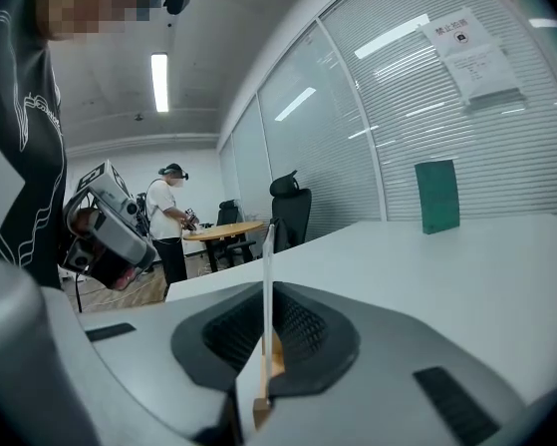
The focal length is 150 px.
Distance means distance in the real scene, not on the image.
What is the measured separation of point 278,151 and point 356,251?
4.393 feet

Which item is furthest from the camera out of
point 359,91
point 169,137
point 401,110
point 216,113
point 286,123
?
point 216,113

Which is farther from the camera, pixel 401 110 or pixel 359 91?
pixel 359 91

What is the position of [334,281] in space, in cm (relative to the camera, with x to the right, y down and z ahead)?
(12.9, 13.8, 33.2)

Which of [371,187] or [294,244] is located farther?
[294,244]

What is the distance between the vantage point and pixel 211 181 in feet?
11.64

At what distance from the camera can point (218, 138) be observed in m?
3.19

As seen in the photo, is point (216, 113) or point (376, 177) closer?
point (376, 177)

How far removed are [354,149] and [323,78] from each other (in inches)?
24.50

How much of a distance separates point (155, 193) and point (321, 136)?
4.958 ft

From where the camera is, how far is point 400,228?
1.876 feet

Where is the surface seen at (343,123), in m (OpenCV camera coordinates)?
(0.432, -0.646, 0.826)

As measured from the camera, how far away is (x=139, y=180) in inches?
108.19

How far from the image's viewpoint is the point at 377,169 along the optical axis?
72.6cm

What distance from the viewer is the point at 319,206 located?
1.18m

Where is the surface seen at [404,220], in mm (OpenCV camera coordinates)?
(663, -5, 668)

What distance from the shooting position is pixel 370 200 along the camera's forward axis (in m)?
0.82

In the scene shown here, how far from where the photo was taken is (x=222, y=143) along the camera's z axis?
2.98 m

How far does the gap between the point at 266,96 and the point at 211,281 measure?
75.73 inches

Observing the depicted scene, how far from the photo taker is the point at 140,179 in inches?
109.06

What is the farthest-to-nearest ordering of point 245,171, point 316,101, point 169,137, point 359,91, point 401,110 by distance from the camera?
point 169,137 > point 245,171 > point 316,101 > point 359,91 > point 401,110

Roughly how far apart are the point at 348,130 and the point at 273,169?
0.95 metres

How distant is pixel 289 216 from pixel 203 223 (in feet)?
10.19
